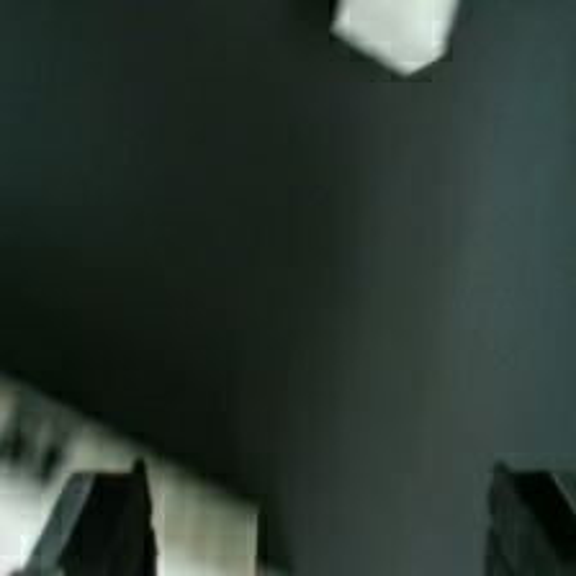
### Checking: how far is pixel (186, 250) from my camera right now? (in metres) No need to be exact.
0.16 m

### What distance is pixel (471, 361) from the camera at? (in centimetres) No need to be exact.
17 cm

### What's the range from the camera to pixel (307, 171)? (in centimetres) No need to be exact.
16 cm

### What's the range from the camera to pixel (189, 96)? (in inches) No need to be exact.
6 in

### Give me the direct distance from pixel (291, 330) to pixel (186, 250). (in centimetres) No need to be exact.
5 cm

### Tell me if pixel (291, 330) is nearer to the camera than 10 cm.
nope

